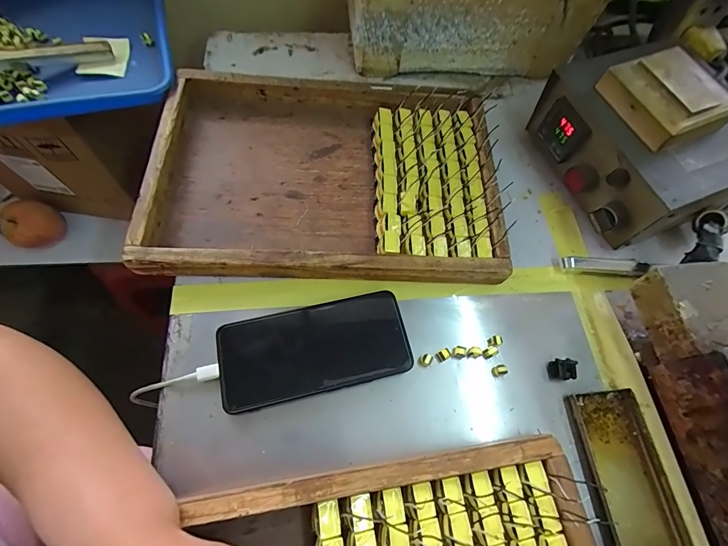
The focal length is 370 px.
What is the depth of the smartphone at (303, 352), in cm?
32.6
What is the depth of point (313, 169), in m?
0.37
